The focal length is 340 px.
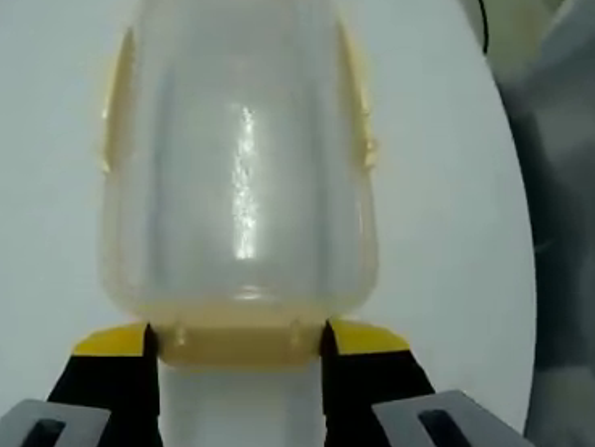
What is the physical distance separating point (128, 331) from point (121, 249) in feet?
0.337

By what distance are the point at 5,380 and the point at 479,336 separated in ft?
1.130

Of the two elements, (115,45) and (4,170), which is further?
(115,45)

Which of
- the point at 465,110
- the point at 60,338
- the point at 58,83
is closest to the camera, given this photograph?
the point at 60,338

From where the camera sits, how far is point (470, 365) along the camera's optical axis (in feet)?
0.702

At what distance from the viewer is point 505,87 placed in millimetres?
260

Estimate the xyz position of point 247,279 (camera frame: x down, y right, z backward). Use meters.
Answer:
(0.031, -0.026, -0.182)

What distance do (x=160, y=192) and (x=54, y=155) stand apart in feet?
0.334

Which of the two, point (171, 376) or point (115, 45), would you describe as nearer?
point (171, 376)

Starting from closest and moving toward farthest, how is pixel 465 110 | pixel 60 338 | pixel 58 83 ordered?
pixel 60 338 < pixel 58 83 < pixel 465 110

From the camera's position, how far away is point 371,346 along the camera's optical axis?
0.096 metres

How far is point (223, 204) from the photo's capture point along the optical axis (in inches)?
7.33

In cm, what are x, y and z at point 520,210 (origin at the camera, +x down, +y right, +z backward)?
(-0.2, 18.6, -24.1)

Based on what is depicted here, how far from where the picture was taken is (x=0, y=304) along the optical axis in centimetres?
17.4

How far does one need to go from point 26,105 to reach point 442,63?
355mm

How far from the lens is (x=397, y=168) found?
0.231 meters

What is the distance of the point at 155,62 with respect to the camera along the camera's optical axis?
19.1 centimetres

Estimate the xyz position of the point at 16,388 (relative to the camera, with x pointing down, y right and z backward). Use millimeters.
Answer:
(133, -190, -165)

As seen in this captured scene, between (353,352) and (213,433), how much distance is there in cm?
14.7

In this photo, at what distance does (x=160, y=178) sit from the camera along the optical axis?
18.4 centimetres

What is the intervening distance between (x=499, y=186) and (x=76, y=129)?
32.8 cm

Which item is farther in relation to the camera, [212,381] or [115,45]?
[115,45]

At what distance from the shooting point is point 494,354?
0.218m
